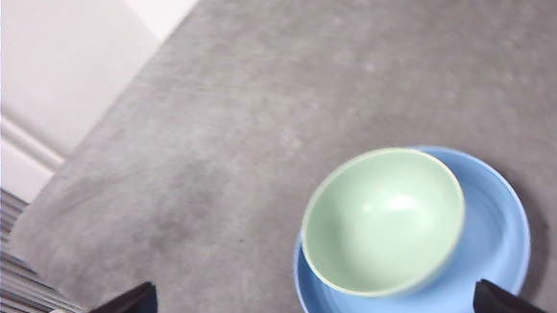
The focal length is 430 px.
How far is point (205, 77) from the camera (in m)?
0.712
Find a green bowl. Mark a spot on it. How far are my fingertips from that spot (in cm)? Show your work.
Where the fingertips would meet: pixel (318, 294), depth: about 12.3 cm
Green bowl: pixel (382, 226), depth: about 40.6 cm
Forward = object depth - fingertip depth = 40.6 - 12.3 = 28.3 cm
Right of the fingertips: about 6.3 cm
Down from the fingertips: about 0.4 cm
Distance = sqrt(forward^2 + right^2 + down^2) = sqrt(28.3^2 + 6.3^2 + 0.4^2) = 29.0 cm
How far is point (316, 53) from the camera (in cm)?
60.9
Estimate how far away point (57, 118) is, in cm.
131.1
